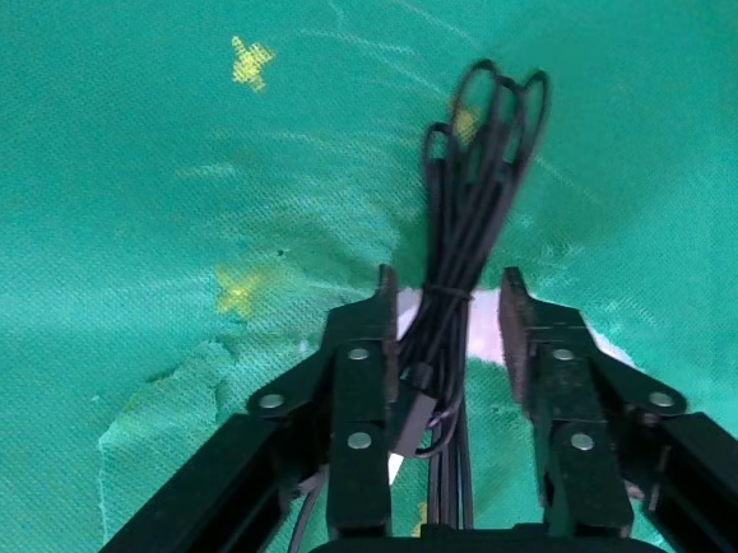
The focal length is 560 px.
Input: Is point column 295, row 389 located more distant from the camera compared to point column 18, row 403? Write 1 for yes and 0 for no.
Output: 0
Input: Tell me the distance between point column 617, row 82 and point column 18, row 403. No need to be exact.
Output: 9 inches
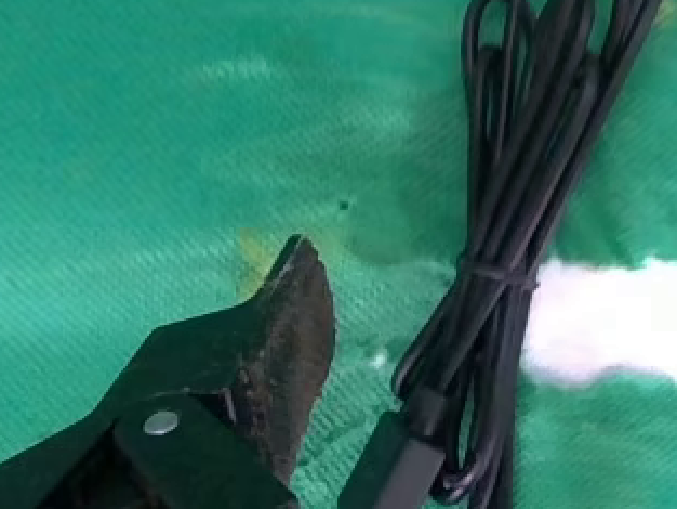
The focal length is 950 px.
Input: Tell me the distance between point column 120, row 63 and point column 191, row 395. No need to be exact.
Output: 4 inches
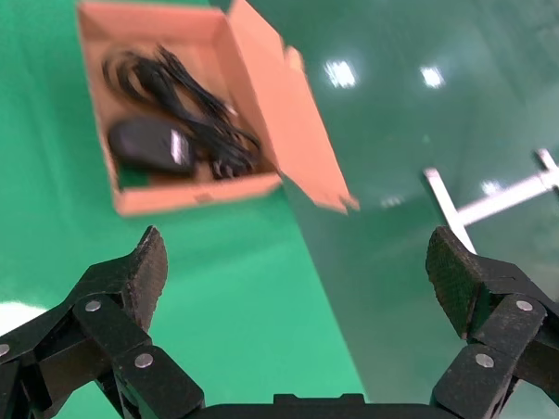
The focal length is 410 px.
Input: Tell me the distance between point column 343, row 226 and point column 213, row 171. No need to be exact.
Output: 39 inches
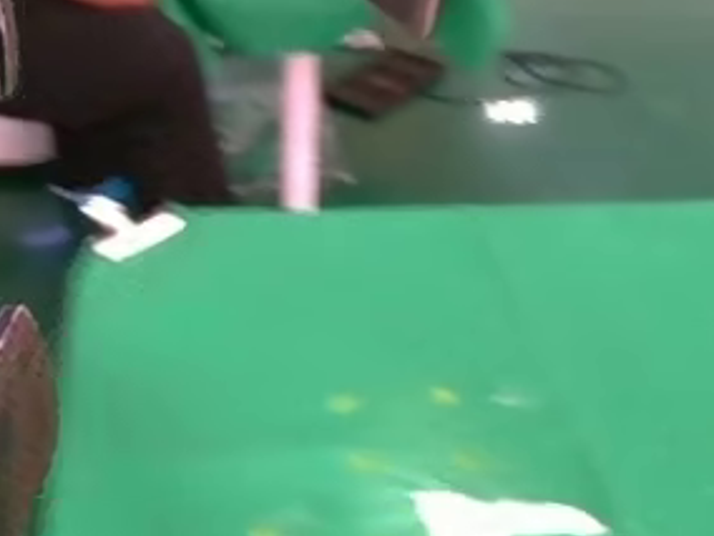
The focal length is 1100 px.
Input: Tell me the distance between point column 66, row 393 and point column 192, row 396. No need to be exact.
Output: 3 inches
